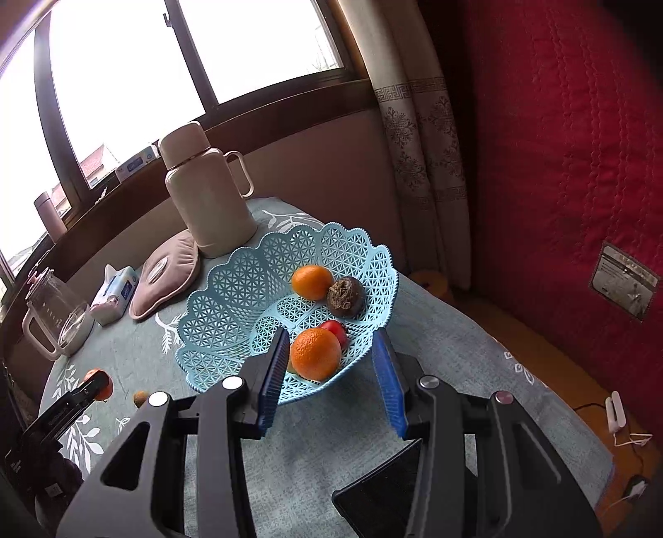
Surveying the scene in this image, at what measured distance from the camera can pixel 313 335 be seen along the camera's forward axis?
0.179m

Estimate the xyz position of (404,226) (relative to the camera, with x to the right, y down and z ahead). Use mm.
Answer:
(313, -187, 1005)

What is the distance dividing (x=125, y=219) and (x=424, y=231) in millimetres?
1020

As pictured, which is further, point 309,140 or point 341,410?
point 309,140

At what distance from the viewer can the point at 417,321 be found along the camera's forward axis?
21.2cm

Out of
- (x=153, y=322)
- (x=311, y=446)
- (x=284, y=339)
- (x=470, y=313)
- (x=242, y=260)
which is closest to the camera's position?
(x=284, y=339)

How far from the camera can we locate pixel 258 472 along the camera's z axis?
0.486 feet

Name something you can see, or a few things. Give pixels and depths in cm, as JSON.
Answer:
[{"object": "light blue lattice basket", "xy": [216, 299], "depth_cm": 27.6}, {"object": "dark fruit", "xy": [346, 297], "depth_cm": 23.2}]

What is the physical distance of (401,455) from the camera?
4.57 inches

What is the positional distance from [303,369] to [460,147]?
95.0 cm

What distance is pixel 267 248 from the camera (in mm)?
309

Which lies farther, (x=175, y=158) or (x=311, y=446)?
(x=175, y=158)

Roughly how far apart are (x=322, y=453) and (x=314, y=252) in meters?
0.217

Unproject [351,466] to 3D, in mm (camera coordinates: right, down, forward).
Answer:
(16, 132, 135)

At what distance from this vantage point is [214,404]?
0.063 meters

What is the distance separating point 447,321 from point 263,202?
0.494 meters

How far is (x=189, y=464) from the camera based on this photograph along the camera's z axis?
0.156 m

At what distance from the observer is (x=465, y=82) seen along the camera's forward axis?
1.984 feet
